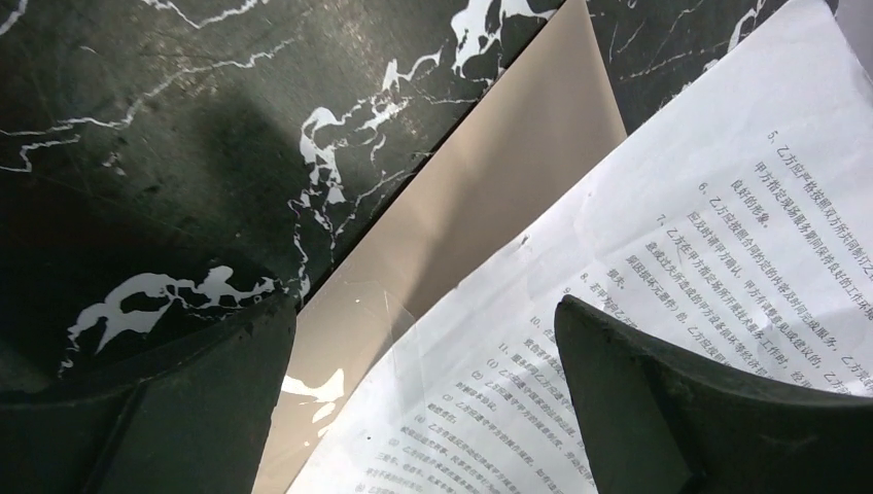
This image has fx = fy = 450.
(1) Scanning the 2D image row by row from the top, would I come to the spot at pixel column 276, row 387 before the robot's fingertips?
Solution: No
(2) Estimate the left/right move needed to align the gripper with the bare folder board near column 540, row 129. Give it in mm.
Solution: 52mm to the right
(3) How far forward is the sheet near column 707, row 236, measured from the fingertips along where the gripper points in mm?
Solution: Around 31mm
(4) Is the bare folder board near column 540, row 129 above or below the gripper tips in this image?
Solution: Above
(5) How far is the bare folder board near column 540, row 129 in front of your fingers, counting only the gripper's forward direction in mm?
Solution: Around 84mm
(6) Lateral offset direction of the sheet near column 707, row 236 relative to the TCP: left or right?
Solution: Right
